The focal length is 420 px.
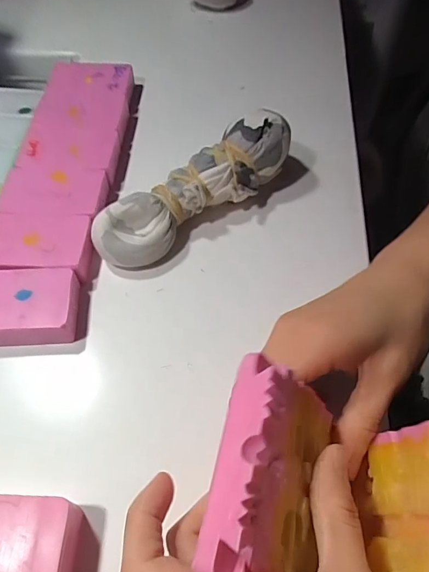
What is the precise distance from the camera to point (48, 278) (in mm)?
267

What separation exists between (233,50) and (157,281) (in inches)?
13.81

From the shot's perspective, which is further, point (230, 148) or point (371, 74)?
point (371, 74)

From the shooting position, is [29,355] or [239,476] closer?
[239,476]

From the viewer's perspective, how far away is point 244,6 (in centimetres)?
48.8

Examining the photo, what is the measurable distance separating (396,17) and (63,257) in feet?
2.013

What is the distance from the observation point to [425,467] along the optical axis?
0.510 feet

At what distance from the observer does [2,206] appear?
1.002 ft

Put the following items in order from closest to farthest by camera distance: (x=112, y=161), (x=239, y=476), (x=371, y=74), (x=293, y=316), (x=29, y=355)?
1. (x=239, y=476)
2. (x=293, y=316)
3. (x=29, y=355)
4. (x=112, y=161)
5. (x=371, y=74)

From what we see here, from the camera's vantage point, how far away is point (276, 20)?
0.514m

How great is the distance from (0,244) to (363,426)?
245 mm

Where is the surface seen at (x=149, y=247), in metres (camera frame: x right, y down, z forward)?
(-0.043, -0.022, 0.282)

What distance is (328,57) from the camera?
0.558 m

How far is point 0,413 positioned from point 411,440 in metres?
0.216

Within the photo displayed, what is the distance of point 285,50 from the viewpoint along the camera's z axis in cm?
53.7

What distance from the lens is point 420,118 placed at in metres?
0.890

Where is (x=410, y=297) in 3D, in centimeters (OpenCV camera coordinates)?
(9.0, 0.7, 19.8)

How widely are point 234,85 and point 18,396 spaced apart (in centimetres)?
47.8

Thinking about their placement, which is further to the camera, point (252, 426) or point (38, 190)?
point (38, 190)

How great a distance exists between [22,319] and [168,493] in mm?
143

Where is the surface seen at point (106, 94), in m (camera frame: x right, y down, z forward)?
(-0.089, -0.151, 0.379)

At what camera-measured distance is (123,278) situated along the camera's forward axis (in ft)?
0.947

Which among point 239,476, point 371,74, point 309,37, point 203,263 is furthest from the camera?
point 371,74
